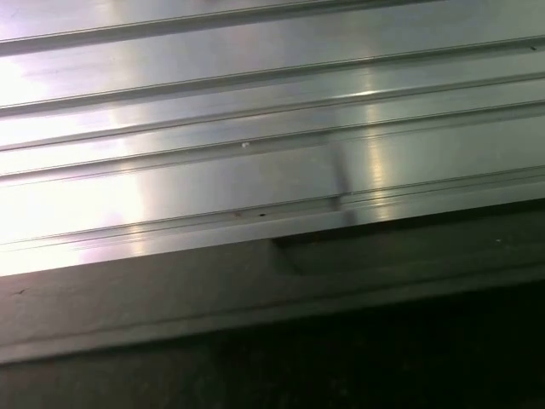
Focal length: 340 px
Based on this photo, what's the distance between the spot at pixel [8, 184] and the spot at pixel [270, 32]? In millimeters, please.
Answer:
182
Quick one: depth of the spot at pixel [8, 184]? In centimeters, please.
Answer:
20.1
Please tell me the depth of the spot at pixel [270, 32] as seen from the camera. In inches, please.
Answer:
8.0
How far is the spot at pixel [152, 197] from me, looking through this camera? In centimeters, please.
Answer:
20.3
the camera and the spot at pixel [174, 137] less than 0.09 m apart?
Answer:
No.
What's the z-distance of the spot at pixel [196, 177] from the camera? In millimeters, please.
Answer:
205
